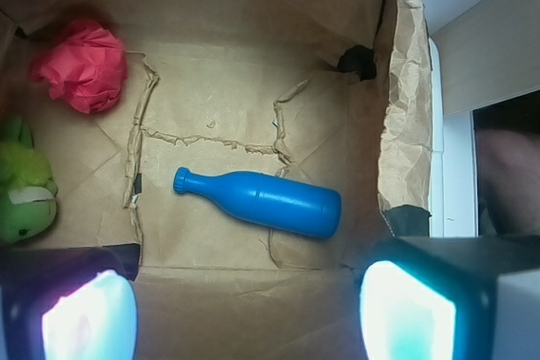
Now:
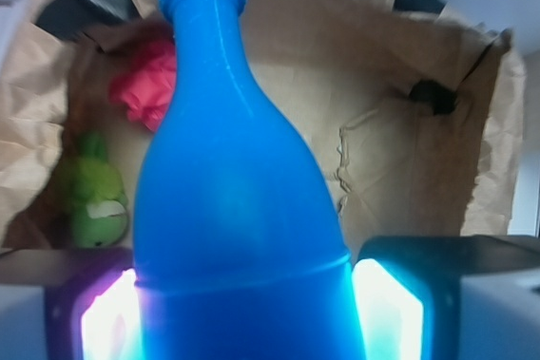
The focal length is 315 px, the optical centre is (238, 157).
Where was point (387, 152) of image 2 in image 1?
[321, 123]
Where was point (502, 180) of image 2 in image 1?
[411, 107]
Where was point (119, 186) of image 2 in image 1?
[46, 173]
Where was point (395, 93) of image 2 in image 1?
[325, 66]
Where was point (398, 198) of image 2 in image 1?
[336, 166]
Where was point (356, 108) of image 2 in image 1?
[288, 82]
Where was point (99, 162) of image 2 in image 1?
[22, 147]
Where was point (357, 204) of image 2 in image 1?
[297, 176]
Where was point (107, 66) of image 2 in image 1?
[32, 52]
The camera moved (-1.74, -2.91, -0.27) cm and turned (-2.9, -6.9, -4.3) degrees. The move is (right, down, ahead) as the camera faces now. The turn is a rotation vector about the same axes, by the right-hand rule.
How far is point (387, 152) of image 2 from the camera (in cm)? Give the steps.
Match in image 1: (321, 123)
Lens distortion: small
Without the rotation = (321, 123) rotated by (2.9, 6.9, 4.3) degrees = (367, 113)
Disparity in y = 113 - 152 = -39 px
Pixels from centre = 113 - 157 = -44 px
Depth = (focal length * move down - pixels from centre * move ahead) / disparity = (315 * (-2.91) - (-44) * (-0.27)) / (-39) = (-916.65 - 11.88) / (-39) = -928.53 / (-39) = 23.8 cm
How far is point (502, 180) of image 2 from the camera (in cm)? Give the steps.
Match in image 1: (411, 107)
Lens distortion: too large to triangulate
Estimated depth: about 11.9 cm
